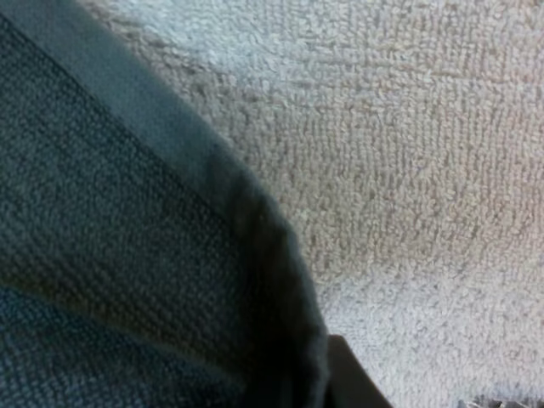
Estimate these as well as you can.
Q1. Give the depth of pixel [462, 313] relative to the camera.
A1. 7.2 in.

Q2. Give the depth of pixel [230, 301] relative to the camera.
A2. 5.5 in.

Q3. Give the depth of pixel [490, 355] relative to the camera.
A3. 7.6 in.

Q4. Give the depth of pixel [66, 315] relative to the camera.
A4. 5.2 in.

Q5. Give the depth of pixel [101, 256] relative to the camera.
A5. 5.3 in.

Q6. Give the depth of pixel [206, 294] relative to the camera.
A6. 5.5 in.

